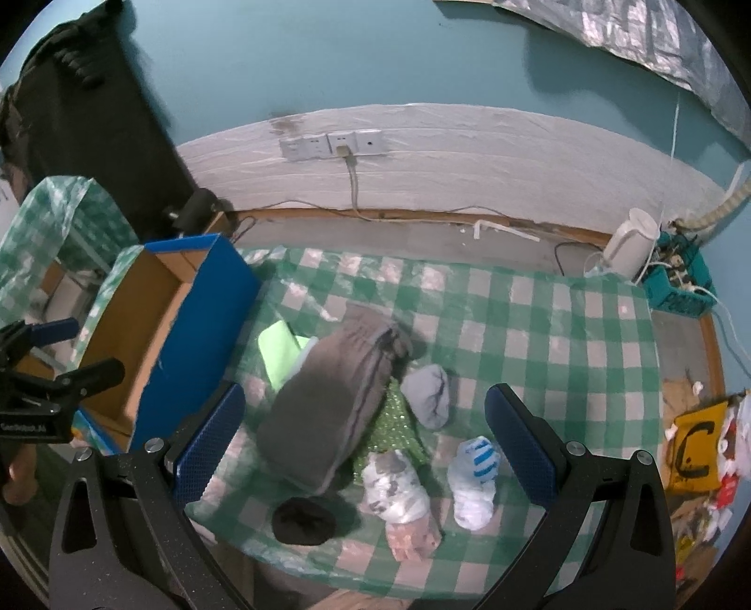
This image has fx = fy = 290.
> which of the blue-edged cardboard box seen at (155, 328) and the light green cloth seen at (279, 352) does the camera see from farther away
The blue-edged cardboard box
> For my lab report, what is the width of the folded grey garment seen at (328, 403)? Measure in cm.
9.8 cm
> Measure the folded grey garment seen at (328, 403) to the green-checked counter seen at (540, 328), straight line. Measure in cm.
26.4 cm
